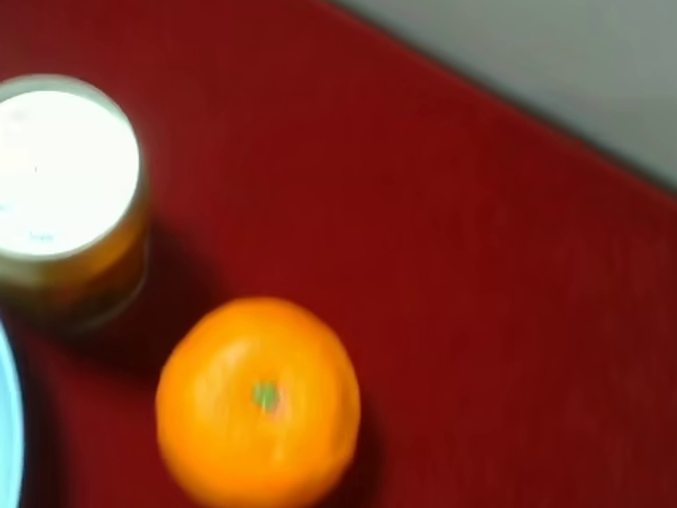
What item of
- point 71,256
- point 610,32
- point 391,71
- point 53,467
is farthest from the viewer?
point 391,71

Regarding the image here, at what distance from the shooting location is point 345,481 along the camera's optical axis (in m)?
0.38

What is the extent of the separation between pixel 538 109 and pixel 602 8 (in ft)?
0.23

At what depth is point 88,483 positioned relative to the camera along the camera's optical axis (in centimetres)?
36.1

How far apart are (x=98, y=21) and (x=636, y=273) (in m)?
0.26

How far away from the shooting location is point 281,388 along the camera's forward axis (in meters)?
0.33

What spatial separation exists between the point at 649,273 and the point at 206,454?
0.700ft

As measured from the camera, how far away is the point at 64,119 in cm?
30.4

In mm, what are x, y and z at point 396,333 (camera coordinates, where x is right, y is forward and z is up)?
(24, 399, -32)

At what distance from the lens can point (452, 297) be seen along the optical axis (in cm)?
40.8

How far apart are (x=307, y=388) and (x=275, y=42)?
17.1 cm

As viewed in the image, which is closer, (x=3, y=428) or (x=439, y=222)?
(x=3, y=428)

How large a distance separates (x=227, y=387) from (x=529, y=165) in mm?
182

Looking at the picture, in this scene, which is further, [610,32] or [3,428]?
[610,32]

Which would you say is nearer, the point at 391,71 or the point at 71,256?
the point at 71,256

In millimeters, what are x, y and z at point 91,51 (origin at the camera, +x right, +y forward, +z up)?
(-105, 408, 86)

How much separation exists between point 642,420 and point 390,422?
105 mm

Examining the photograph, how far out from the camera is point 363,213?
0.41m

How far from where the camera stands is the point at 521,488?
0.39 m

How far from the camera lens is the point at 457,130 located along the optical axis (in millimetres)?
430

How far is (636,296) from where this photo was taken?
0.42 meters

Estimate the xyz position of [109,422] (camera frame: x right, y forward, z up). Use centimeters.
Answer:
(-8.7, 36.8, -6.4)

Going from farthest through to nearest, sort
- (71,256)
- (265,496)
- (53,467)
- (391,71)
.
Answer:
1. (391,71)
2. (53,467)
3. (265,496)
4. (71,256)
